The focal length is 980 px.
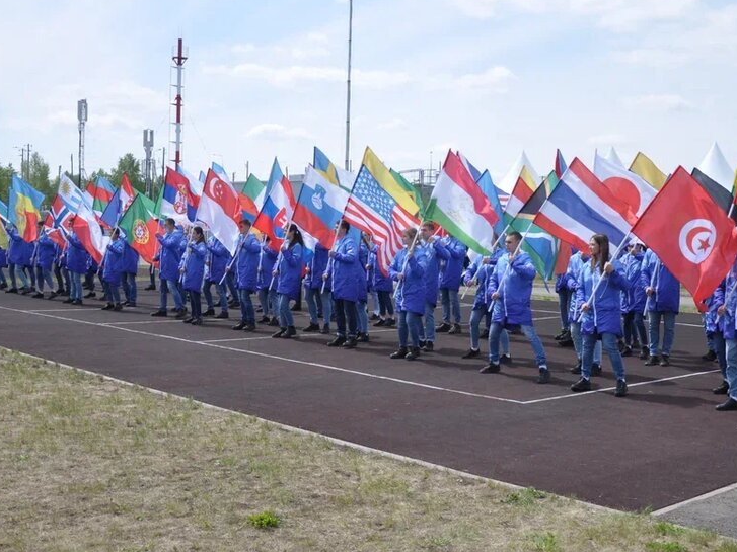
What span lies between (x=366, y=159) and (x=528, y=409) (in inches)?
273

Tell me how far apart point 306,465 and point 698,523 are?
306 cm

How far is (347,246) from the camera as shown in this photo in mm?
15881

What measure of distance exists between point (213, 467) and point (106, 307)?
15.9 meters

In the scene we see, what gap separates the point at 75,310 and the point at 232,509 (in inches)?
663

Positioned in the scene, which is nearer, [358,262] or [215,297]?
[358,262]

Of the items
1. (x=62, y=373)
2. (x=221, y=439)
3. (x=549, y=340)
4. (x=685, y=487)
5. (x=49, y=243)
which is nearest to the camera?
(x=685, y=487)

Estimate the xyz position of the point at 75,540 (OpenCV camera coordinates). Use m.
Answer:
(-1.74, 1.58, 6.07)

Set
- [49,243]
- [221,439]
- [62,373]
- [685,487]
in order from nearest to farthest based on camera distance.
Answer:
1. [685,487]
2. [221,439]
3. [62,373]
4. [49,243]

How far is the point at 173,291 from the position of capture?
21.1m

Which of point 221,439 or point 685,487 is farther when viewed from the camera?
point 221,439

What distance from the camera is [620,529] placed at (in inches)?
241

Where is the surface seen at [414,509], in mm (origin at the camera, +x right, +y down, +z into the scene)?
(312, 1581, 6667)

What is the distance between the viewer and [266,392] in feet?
37.5

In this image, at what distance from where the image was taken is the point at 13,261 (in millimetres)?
27541

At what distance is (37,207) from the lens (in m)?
26.0

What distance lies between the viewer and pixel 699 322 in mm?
22081

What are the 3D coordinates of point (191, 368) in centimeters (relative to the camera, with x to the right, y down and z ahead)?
(-235, 122, 1333)

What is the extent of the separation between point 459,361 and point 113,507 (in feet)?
28.2

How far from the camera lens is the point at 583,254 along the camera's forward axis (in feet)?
43.4

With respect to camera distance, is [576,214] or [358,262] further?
[358,262]

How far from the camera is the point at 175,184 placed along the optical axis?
78.3 feet

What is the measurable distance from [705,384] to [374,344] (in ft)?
19.4
